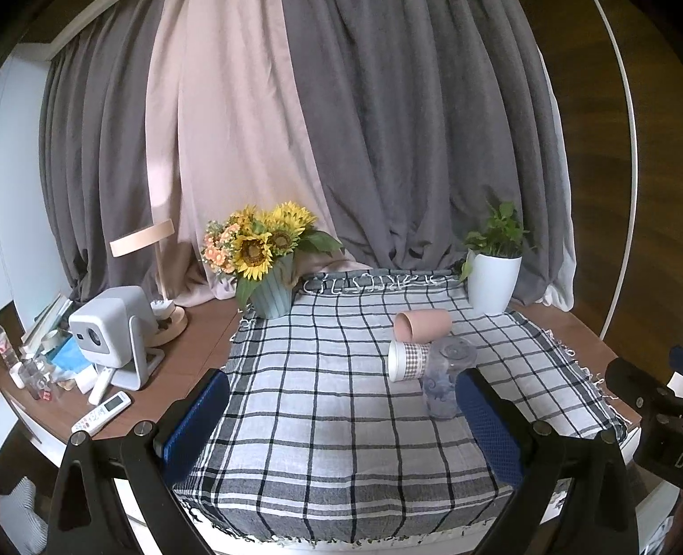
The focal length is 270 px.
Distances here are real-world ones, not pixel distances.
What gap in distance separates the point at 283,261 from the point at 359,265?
276 mm

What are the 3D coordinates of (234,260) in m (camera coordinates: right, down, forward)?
(-0.215, -0.037, 0.524)

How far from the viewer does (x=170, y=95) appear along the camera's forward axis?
53.7cm

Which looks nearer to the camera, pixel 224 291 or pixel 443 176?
pixel 443 176

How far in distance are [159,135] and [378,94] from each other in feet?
2.01

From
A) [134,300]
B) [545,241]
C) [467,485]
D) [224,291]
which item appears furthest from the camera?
[224,291]

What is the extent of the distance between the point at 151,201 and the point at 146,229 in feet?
0.77

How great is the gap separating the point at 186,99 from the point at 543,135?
36.86 inches

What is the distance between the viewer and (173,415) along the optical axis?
2.72 inches

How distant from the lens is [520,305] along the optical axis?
25.45 inches

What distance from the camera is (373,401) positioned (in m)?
0.41

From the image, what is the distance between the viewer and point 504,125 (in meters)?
0.54

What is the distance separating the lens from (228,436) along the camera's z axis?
1.125 ft

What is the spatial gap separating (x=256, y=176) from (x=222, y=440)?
625mm

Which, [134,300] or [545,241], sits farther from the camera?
[545,241]

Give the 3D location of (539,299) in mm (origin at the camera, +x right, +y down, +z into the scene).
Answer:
(577, 56, 644)

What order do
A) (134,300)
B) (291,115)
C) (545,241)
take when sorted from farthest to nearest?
(291,115)
(545,241)
(134,300)

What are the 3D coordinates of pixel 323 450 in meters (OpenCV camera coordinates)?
(-0.026, 0.239, 0.324)

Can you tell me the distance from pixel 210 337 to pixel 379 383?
43.0 centimetres

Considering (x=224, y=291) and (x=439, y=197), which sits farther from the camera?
(x=224, y=291)

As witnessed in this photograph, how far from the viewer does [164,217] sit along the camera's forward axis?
68.5 centimetres

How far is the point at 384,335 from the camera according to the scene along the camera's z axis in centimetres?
58.3

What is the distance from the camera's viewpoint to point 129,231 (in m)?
0.69
